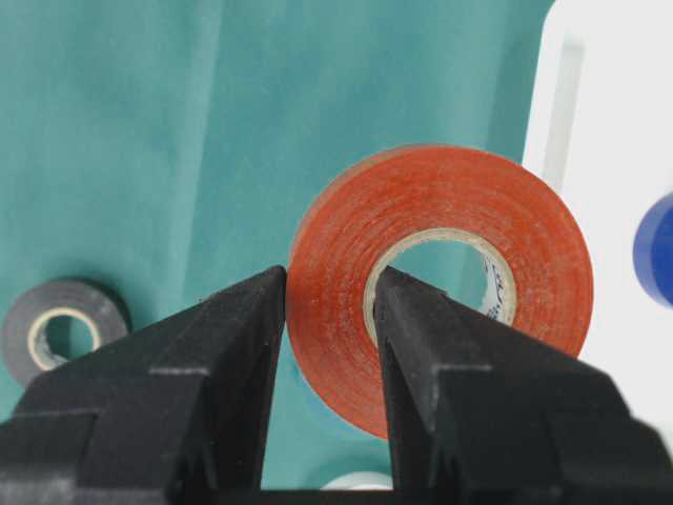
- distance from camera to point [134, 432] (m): 0.079
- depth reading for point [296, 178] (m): 0.373
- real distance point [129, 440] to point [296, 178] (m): 0.302
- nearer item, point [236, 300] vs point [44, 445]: point [44, 445]
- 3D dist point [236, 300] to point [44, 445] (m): 0.050
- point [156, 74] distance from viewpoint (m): 0.358
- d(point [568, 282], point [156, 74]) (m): 0.270
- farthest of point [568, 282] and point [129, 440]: point [568, 282]
